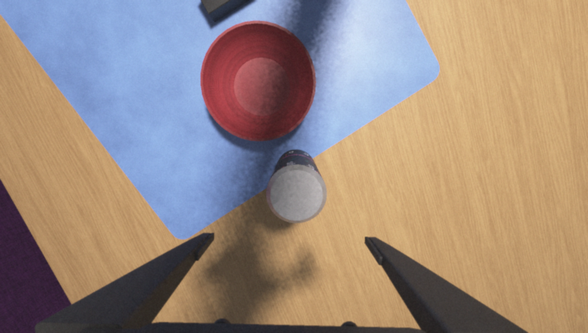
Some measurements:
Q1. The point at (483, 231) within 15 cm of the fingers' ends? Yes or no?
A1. no

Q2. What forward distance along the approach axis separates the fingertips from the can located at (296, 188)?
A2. That'd be 6.4 cm.

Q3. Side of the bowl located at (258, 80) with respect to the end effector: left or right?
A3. Left, judging by the image.

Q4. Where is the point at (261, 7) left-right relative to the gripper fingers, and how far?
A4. That's 3.7 cm to the left.

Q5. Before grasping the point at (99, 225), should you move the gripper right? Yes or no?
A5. no

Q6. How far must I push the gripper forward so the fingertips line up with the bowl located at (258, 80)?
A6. 19.0 cm or so.

